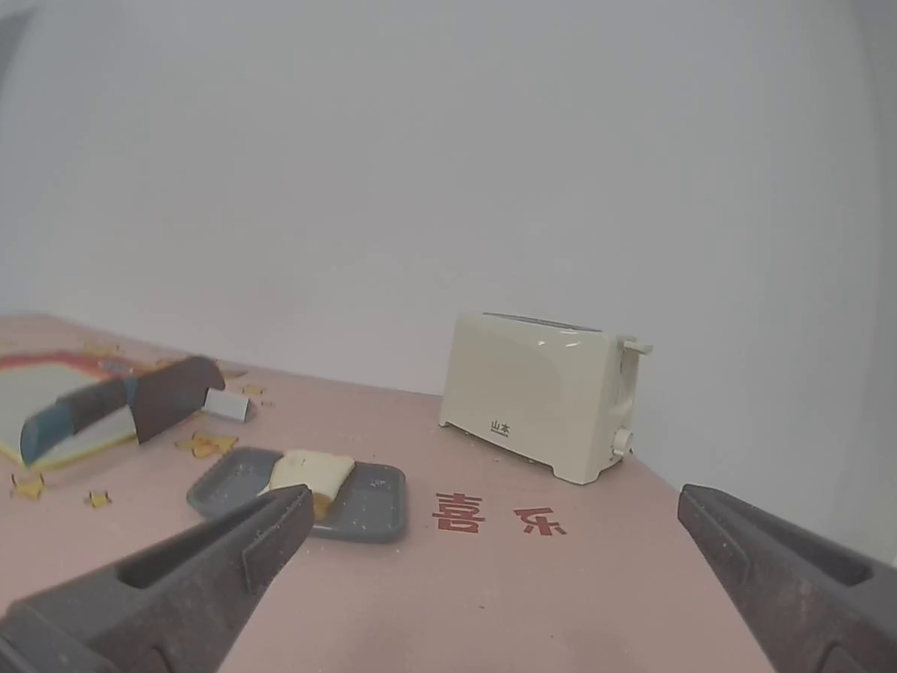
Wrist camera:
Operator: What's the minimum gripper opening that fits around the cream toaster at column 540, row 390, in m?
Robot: 0.155
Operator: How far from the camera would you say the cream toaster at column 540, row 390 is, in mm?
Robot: 419
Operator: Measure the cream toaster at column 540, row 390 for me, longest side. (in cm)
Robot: 23.5
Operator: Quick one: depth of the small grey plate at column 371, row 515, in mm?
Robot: 268
